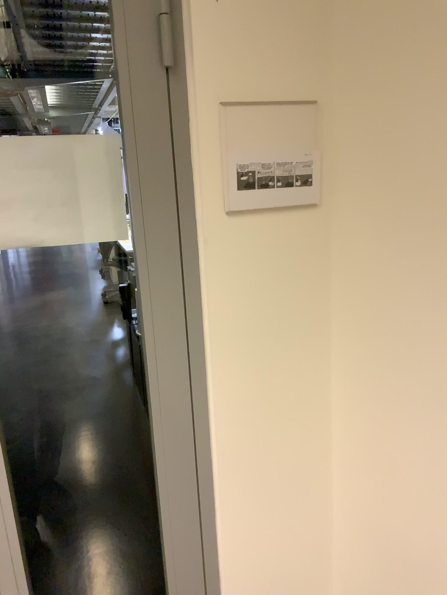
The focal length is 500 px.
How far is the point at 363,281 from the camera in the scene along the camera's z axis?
102cm

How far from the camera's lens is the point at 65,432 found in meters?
3.10

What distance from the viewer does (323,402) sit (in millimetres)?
1213

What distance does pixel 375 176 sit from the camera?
3.08 ft

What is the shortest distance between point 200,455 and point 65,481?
5.88 ft

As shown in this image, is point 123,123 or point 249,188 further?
point 249,188

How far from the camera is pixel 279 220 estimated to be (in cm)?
107

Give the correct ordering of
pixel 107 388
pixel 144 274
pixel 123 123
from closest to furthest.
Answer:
pixel 123 123
pixel 144 274
pixel 107 388

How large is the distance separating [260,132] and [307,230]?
233 mm

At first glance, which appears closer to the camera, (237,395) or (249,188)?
(249,188)

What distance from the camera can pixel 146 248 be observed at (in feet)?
3.34

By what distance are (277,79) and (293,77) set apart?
0.12 ft

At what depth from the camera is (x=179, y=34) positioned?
36.9 inches

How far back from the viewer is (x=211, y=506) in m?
1.19

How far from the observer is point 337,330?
115 cm

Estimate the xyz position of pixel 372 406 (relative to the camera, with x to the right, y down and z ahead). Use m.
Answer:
(0.31, 0.24, 1.04)

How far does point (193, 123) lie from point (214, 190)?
137mm

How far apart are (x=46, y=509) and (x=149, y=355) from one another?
1.80 metres

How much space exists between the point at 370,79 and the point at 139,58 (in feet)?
1.41

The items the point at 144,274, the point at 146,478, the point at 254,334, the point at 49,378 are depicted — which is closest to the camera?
the point at 144,274

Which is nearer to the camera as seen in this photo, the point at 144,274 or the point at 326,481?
the point at 144,274

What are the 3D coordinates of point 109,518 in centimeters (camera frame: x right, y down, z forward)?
(-54, 108, 235)

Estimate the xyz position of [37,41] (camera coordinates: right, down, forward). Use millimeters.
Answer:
(-806, -1085, 2160)
